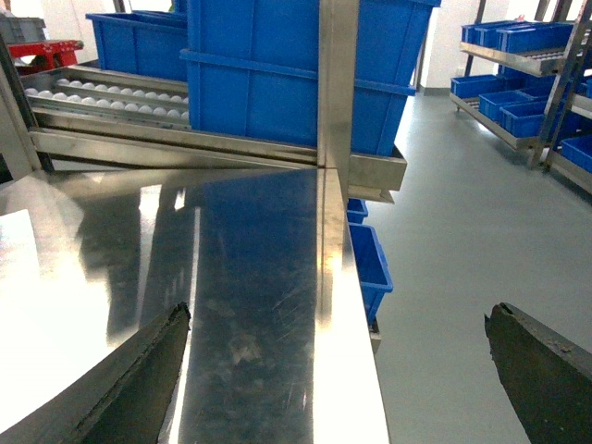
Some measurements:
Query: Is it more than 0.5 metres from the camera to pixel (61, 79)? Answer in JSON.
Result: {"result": true}
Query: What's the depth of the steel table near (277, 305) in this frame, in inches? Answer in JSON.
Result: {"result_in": 15.8}
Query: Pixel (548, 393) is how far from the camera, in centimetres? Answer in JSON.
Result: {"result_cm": 7.6}
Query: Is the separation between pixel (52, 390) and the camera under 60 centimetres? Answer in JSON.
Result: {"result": true}
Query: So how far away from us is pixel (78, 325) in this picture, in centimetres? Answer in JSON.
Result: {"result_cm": 37.6}
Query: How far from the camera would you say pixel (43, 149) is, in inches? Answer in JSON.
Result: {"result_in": 29.3}
